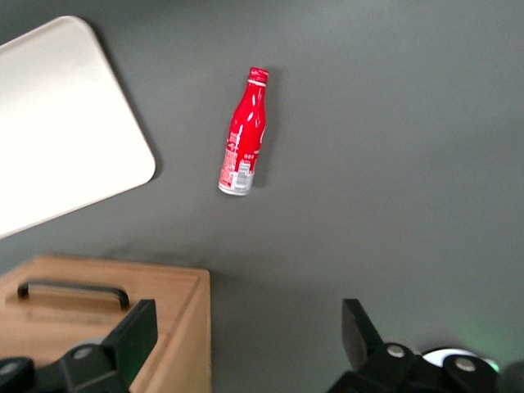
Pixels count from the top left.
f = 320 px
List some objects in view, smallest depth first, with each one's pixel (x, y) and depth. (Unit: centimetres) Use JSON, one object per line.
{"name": "wooden box", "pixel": [42, 327], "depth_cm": 42.7}
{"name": "red bottle", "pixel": [248, 124], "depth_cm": 45.3}
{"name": "white tray", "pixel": [70, 138], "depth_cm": 51.8}

